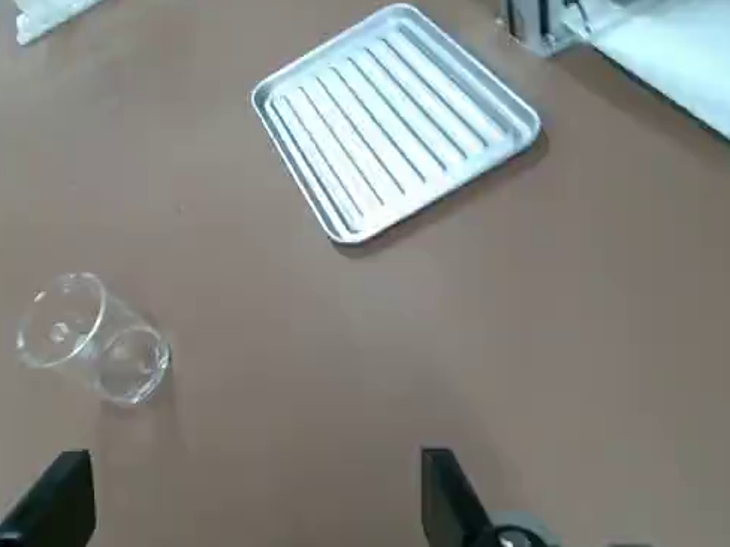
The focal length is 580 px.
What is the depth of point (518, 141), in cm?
47.5
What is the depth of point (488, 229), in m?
0.444
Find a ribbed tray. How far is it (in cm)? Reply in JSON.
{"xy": [397, 126], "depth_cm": 53.8}
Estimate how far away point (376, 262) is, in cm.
46.6
